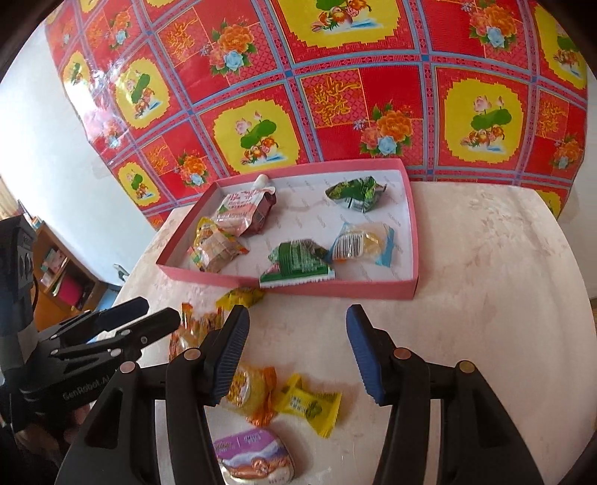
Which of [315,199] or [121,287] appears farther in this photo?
[121,287]

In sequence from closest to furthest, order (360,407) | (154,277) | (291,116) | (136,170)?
(360,407) < (291,116) < (154,277) < (136,170)

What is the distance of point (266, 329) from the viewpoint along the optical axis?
18.4cm

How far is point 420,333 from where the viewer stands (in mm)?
143

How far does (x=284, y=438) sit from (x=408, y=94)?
1.065ft

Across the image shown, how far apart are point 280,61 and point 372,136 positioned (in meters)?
0.135

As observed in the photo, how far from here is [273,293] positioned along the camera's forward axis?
0.672ft

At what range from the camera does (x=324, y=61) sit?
0.574 feet

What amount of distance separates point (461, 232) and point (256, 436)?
0.803 feet

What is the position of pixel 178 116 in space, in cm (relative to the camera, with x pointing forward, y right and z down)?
(24.9, -17.0, -18.8)

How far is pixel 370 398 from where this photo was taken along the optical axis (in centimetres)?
12.5

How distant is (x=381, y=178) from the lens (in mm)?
260

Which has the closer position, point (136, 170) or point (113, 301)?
point (136, 170)

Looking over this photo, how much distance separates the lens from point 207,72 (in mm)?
197

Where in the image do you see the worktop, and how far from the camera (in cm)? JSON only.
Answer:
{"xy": [485, 284], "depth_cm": 14.4}

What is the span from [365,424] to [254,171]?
31.9cm

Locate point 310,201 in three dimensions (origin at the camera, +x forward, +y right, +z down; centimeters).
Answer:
(27.5, 1.4, -5.9)

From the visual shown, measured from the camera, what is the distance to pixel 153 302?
245 mm
